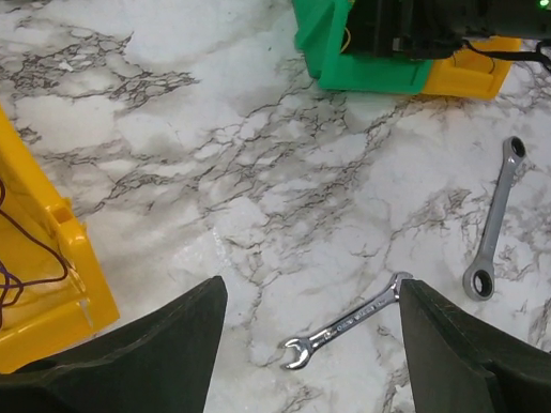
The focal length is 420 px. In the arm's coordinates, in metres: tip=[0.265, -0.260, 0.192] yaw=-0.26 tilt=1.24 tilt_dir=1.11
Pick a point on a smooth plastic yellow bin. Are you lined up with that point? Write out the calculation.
Smooth plastic yellow bin: pixel (54, 316)
Where the gripper would land if it went straight down: (200, 331)
Gap right in the picture: about -0.086 m
Gap up in the picture: about 0.000 m
Picture right, in the arm's axes = (cos(yaw), sin(yaw)) = (cos(-0.26), sin(-0.26)) = (0.966, -0.257)
Picture up, in the arm's axes = (-sin(yaw), cos(yaw)) = (0.257, 0.966)
Move = gap right * picture right + gap up * picture up = -0.086 * (0.966, -0.257) + 0.000 * (0.257, 0.966) = (-0.083, 0.022) m
Goal = tip + move = (0.265, -0.260) + (-0.083, 0.022) = (0.182, -0.238) m
Distance to move = sqrt((-0.083)^2 + 0.022^2) = 0.086 m
Lined up (within 0.02 m)? 0.086 >= 0.02, so no
